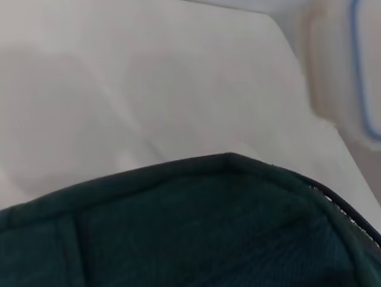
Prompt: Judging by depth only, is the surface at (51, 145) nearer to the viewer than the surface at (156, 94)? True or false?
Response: True

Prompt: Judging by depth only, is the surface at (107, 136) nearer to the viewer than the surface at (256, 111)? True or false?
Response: True

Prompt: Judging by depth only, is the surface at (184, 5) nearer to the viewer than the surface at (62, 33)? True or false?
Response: False

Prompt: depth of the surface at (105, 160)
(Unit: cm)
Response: The distance from the camera to the surface at (105, 160) comes out to 47.5 cm.

